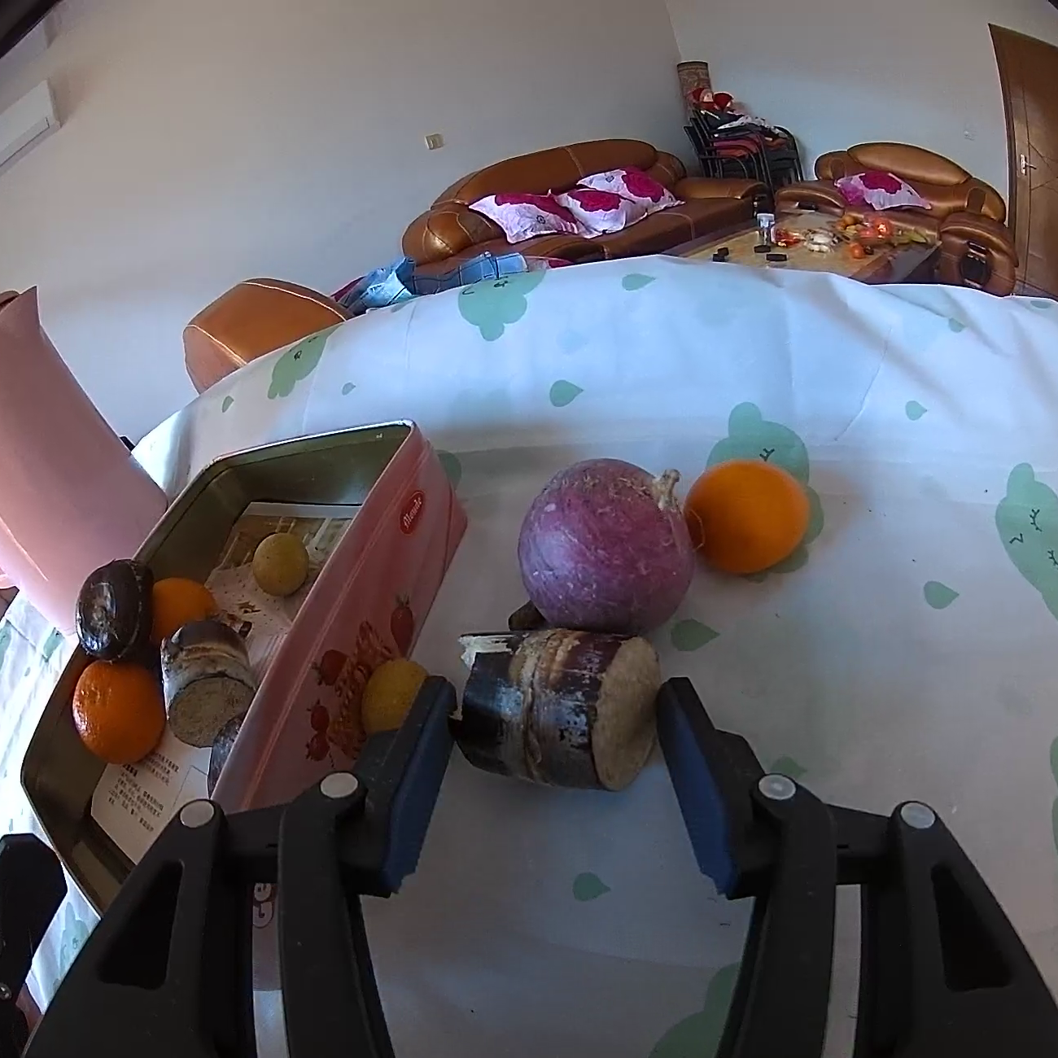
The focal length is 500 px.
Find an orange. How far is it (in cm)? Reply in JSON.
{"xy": [749, 512], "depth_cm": 13.8}
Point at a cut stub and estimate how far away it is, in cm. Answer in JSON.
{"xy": [558, 706], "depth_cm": 10.1}
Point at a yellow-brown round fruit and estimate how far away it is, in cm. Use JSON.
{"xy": [391, 688], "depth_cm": 12.9}
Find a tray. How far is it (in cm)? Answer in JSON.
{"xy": [395, 548], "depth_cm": 15.7}
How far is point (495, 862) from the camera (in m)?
0.11
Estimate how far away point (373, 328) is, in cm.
23.8
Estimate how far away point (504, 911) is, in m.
0.10
